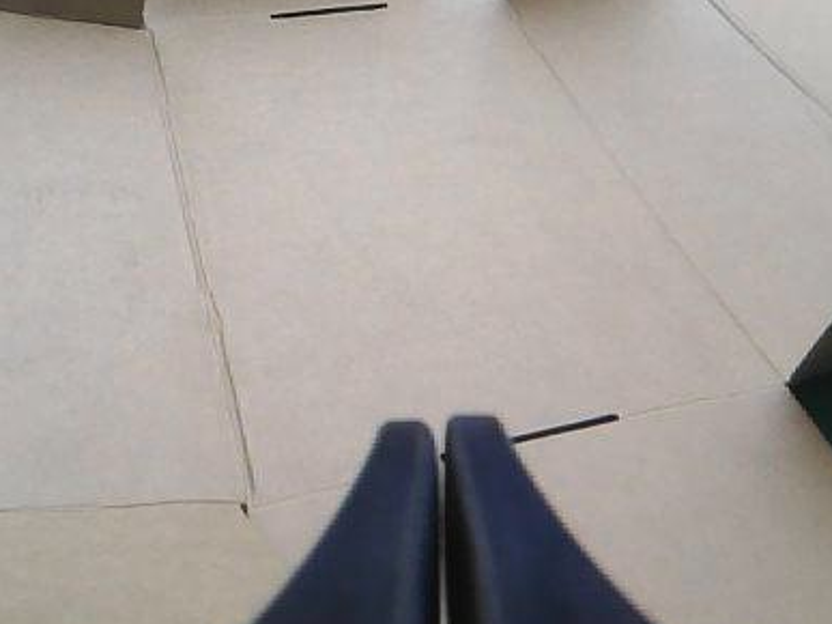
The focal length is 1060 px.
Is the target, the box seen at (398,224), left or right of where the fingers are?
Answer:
left
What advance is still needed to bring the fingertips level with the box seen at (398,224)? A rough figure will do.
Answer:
roughly 11 inches
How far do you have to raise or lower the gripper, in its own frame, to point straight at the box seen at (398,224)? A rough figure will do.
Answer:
down: 3 inches
